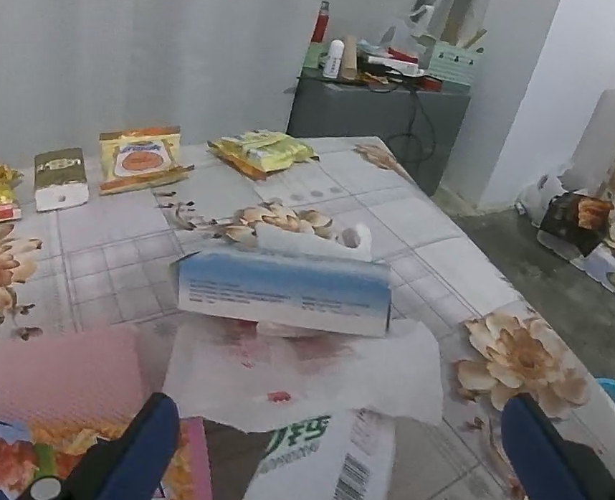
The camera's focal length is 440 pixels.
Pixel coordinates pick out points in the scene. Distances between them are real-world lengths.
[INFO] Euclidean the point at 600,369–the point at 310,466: 118 centimeters
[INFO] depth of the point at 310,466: 17 centimeters
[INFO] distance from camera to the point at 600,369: 99 centimeters
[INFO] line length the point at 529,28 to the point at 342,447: 147 centimeters
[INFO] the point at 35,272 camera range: 31 centimeters
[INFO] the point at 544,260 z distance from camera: 138 centimeters
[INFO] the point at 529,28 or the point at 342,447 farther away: The point at 529,28
